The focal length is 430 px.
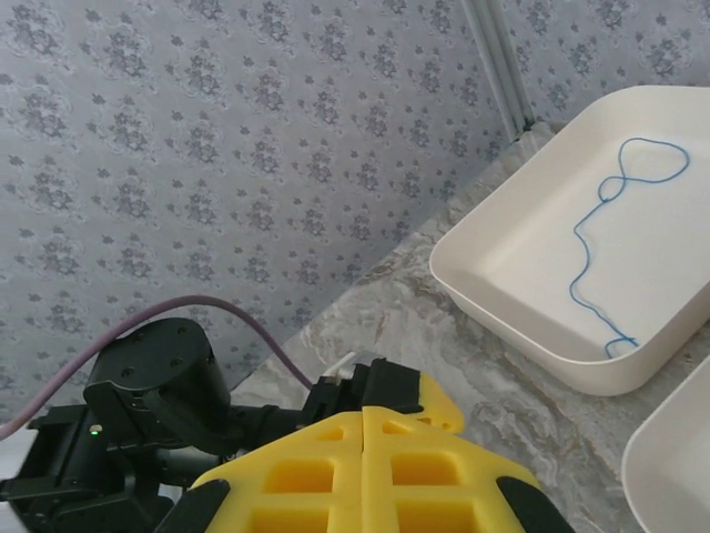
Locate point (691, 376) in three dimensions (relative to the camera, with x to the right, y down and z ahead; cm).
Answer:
(22.8, 7.5, 29.2)

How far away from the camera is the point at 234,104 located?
573 millimetres

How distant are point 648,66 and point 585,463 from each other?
19.15 inches

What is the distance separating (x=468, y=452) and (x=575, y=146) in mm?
587

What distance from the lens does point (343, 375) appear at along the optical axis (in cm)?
32.9

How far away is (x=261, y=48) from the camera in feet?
1.843

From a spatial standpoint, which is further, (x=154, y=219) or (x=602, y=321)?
(x=154, y=219)

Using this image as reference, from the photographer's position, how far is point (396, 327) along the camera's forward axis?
578 millimetres

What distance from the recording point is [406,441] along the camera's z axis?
75 millimetres

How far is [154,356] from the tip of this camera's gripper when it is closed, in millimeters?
184

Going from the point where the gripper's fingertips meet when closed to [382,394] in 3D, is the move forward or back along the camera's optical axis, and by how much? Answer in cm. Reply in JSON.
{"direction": "forward", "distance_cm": 16.6}

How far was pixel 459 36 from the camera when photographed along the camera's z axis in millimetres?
682

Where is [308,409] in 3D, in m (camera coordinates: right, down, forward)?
(-0.029, 0.087, 0.266)

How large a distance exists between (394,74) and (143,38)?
34.5cm

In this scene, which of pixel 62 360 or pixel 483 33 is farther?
pixel 483 33

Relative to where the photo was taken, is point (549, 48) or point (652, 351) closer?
point (652, 351)

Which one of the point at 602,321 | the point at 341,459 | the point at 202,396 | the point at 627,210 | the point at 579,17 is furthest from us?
the point at 579,17

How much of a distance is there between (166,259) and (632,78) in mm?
676

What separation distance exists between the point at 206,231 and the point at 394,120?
1.102 ft

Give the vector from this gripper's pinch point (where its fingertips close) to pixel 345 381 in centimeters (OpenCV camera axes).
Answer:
(-0.8, 4.1, 19.6)

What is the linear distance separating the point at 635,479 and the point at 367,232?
528 millimetres

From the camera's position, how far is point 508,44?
692 mm

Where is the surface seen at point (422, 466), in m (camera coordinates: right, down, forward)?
(0.011, 0.033, 0.072)

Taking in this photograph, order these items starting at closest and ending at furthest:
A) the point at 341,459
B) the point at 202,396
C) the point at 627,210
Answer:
1. the point at 341,459
2. the point at 202,396
3. the point at 627,210

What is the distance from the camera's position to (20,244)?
52.3cm

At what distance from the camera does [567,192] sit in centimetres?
57.1

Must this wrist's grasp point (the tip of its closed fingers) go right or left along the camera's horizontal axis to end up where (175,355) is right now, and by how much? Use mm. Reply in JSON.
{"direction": "left", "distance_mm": 101}
